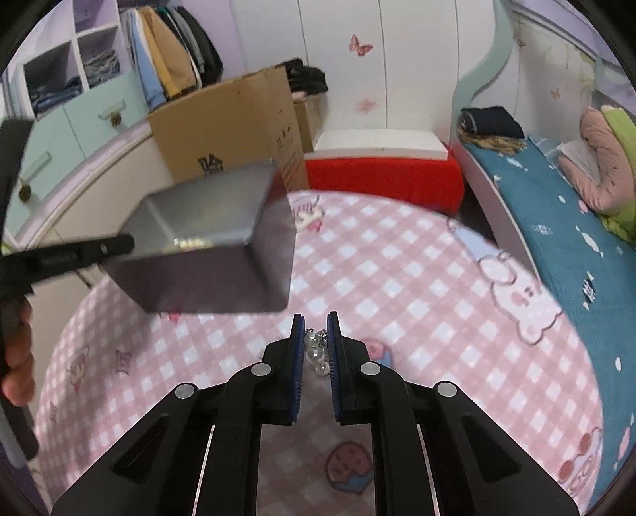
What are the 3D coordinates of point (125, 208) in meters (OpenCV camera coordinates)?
(-0.641, -0.188, 0.638)

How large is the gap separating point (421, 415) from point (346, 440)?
69 millimetres

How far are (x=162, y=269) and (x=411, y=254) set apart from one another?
0.595 ft

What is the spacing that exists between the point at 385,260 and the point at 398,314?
0.048 meters

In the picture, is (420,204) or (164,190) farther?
(420,204)

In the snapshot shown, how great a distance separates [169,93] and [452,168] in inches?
50.50

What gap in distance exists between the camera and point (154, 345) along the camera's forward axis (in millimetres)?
164

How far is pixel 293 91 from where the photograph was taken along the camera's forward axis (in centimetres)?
90.6

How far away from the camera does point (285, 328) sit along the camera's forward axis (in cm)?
16.1

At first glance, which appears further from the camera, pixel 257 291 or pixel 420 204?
pixel 420 204

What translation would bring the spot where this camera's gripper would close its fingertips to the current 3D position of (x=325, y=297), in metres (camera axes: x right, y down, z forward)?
(0.007, -0.013, 0.043)

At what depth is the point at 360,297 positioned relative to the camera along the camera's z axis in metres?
0.167

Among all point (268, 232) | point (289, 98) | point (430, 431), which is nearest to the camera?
point (430, 431)

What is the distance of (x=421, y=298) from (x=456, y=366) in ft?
0.177

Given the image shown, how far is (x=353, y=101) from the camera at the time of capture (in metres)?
1.127

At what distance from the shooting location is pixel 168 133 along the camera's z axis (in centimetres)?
66.4

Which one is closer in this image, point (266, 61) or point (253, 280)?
point (253, 280)

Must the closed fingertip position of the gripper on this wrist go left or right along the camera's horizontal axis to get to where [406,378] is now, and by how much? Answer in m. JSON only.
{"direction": "right", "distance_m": 0.053}

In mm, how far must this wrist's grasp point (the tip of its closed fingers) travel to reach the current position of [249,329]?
59

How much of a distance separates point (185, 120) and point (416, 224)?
2.595 feet

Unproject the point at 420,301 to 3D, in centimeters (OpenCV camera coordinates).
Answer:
(7.4, 2.5, 15.7)

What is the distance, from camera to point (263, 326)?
16.5 centimetres

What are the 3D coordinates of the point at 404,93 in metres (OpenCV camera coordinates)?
(0.492, -0.925, 1.022)

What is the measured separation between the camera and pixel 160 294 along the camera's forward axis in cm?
16.0

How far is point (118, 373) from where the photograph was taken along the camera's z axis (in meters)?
0.147

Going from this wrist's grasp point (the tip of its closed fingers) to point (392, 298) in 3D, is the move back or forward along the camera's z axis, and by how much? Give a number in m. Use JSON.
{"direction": "forward", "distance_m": 0.033}

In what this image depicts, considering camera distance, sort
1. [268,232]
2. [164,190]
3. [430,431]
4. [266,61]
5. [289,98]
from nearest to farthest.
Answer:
[430,431]
[268,232]
[164,190]
[289,98]
[266,61]
